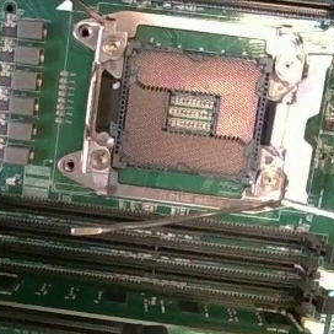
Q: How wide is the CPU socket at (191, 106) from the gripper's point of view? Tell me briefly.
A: Something like 5.8 cm.
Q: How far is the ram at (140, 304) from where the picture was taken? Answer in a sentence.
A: The depth is 19.4 cm.
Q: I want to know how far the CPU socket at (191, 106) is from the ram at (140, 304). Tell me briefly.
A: About 8.3 cm.
